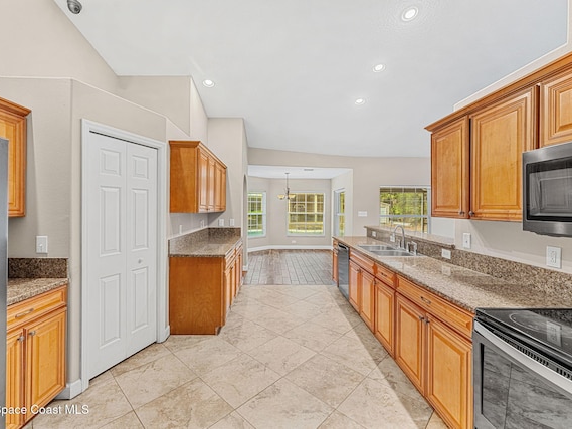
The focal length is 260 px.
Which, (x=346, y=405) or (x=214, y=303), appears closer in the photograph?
(x=346, y=405)

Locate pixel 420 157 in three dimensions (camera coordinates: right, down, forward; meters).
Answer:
(3.55, -1.52, 7.07)

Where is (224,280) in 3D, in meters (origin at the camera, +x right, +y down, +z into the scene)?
(-0.72, 0.77, 2.99)

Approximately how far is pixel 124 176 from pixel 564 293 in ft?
10.9

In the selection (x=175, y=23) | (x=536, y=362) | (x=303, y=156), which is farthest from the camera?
(x=303, y=156)

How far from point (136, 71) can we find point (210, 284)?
3131 millimetres

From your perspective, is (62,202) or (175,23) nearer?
(62,202)

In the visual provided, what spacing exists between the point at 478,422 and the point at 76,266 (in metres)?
2.79

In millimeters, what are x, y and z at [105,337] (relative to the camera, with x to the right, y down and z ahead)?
(-1579, 1066, 2178)

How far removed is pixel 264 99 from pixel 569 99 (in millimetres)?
3759

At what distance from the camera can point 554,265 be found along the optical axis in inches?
66.2

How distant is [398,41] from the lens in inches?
124

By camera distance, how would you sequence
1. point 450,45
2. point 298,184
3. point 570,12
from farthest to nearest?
point 298,184 > point 450,45 > point 570,12

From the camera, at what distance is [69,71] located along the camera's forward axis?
2.74m

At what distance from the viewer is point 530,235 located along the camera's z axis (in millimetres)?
1832

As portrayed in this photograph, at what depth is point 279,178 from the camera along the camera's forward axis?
9202mm

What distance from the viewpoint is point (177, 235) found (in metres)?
3.18

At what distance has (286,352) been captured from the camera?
263 cm

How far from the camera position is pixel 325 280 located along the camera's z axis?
524cm

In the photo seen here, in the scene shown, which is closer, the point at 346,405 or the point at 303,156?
the point at 346,405

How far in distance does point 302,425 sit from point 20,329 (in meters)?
1.89

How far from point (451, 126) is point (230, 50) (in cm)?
260

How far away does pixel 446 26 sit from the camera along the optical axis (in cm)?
298
